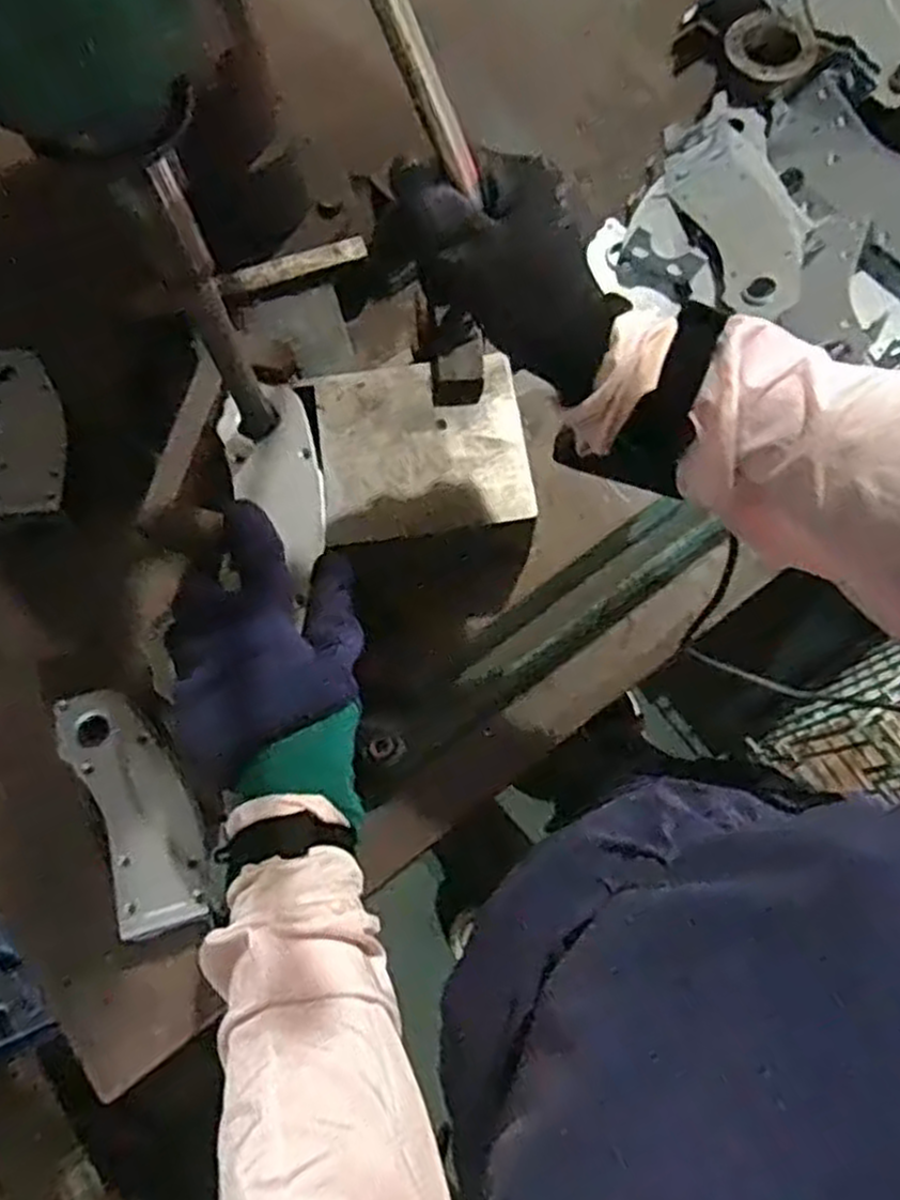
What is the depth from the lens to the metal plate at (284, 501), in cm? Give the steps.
Edges: (261, 387), (311, 576)
Physical size parallel to the image plane: about 12.0 cm
Apparent size = sqrt((311 - 261)^2 + (576 - 387)^2) = 196 px
Focal length: about 840 px
Distance from the camera = focal length * physical size / apparent size = 840 * 12.0 / 196 = 51.4 cm
